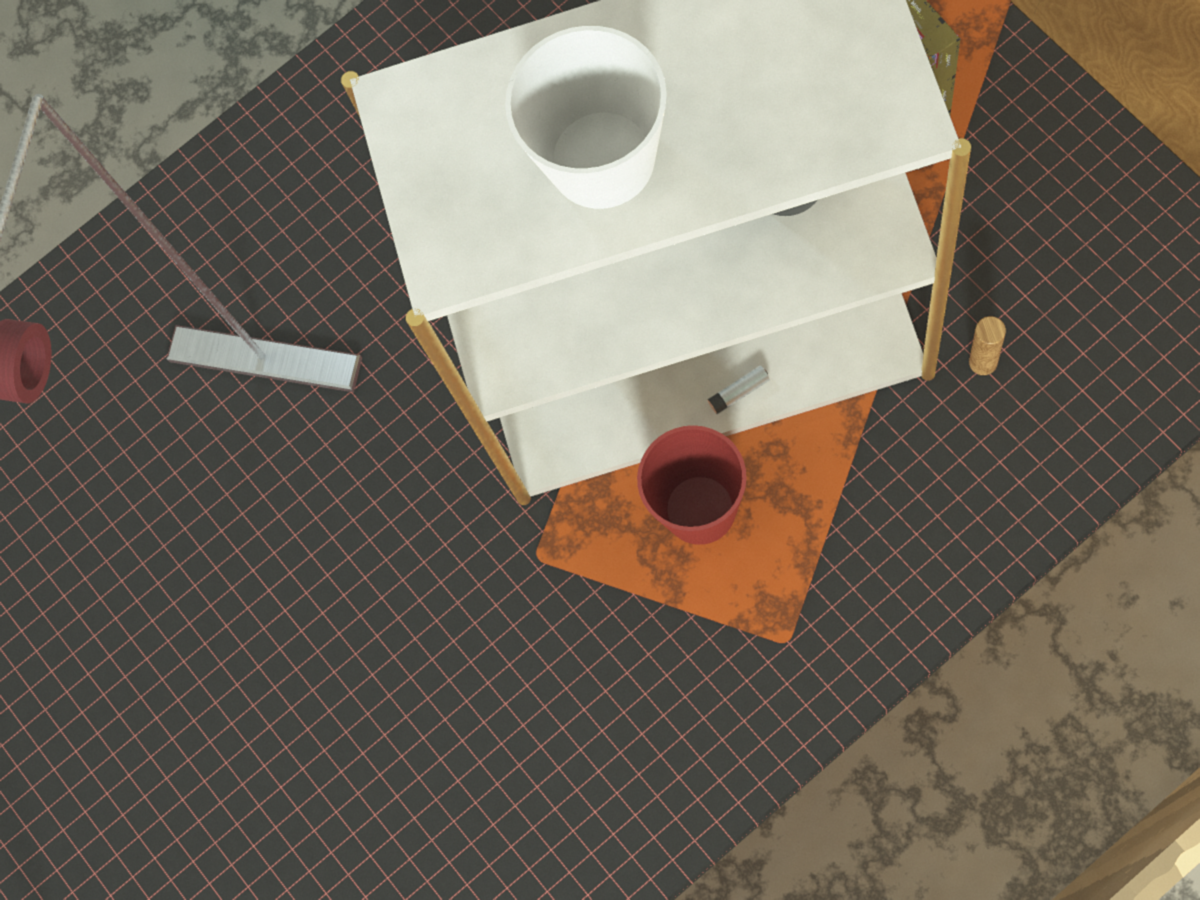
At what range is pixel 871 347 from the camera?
60.05 inches

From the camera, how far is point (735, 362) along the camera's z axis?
1.535m

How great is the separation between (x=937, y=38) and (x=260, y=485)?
636 mm

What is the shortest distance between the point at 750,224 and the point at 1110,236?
36.0cm

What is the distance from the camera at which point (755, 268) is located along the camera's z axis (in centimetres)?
133.8

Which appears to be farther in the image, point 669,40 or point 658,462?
point 658,462

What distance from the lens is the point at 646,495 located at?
4.718ft

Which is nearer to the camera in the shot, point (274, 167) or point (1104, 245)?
point (1104, 245)

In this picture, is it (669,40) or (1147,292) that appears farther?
(1147,292)

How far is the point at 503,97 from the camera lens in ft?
3.836

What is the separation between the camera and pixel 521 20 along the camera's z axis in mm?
1657

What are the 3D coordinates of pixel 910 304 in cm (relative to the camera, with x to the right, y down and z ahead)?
(24.8, -11.6, 154.6)

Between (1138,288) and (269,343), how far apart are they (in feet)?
2.293

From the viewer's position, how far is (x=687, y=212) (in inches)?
44.67

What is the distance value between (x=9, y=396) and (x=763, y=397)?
2.012 feet

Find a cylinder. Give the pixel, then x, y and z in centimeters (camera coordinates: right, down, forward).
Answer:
[987,345], at (29.1, -7.8, 145.6)

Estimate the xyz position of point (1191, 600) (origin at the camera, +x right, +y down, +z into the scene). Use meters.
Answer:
(0.649, 0.165, 2.126)

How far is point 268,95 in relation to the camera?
1665 mm
